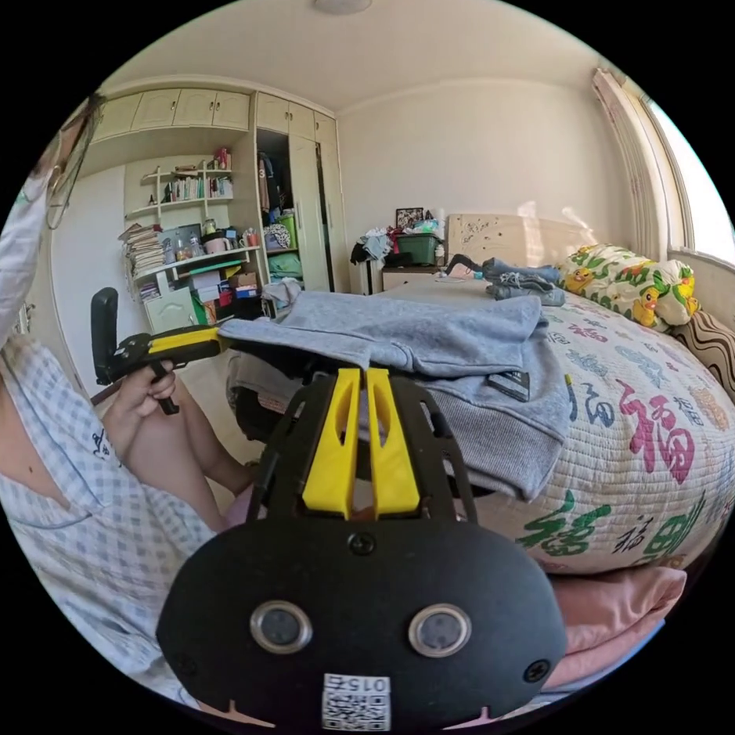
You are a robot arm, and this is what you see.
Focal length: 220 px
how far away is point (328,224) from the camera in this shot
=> Estimated at 246.8 cm.
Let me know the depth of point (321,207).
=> About 233.0 cm.
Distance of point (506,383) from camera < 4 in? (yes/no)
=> No.
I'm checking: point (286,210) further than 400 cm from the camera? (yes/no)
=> No.
